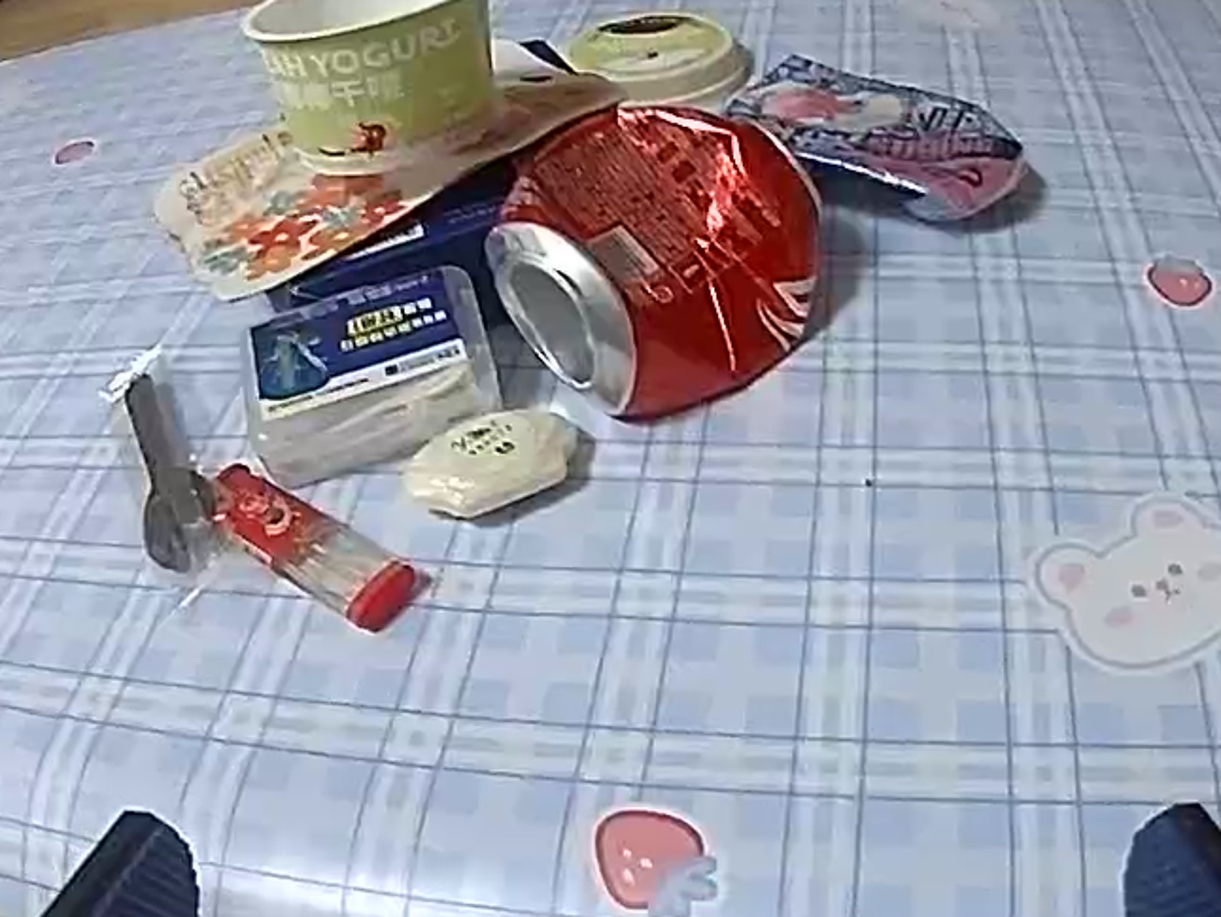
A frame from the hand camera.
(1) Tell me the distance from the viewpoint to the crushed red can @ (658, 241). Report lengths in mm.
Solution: That's 365 mm.
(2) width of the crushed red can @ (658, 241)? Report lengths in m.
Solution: About 0.105 m.
